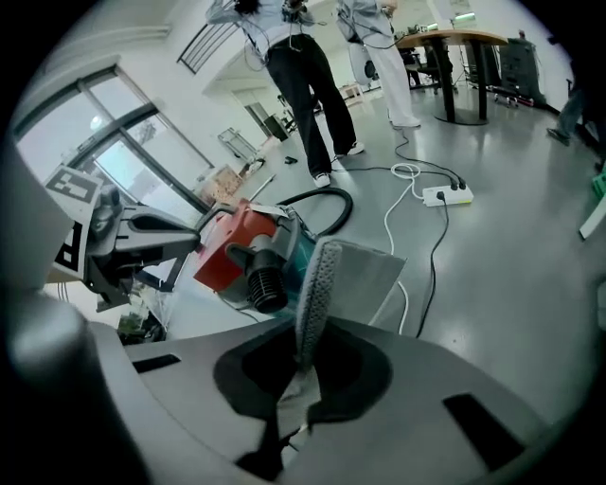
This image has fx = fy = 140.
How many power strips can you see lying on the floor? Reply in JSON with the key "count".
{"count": 1}
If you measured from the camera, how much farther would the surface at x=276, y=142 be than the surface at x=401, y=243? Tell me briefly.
3.070 m farther.
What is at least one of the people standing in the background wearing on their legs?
Long trousers
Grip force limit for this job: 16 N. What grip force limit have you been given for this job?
The grip force limit for this job is 16 N.
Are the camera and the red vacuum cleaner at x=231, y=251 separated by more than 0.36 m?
No
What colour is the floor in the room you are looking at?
The floor is grey.
